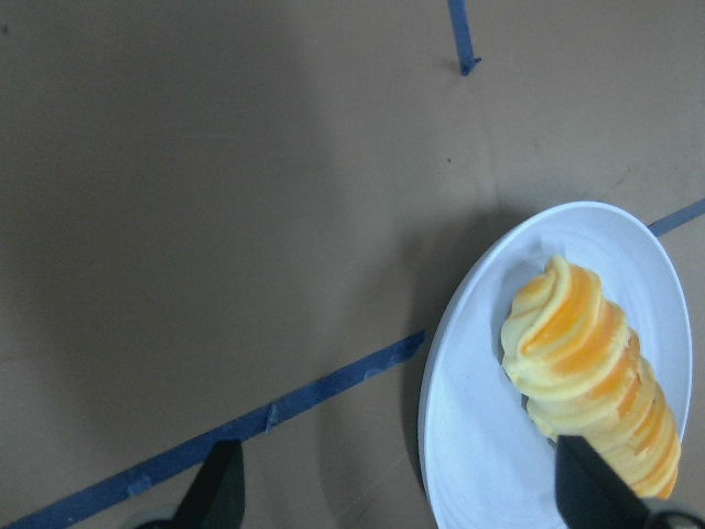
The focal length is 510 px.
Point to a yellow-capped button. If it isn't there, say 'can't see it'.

can't see it

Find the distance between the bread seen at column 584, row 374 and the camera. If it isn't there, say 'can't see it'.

Measured from the camera, the bread seen at column 584, row 374 is 22.8 centimetres away.

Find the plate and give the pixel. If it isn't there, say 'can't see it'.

column 475, row 441

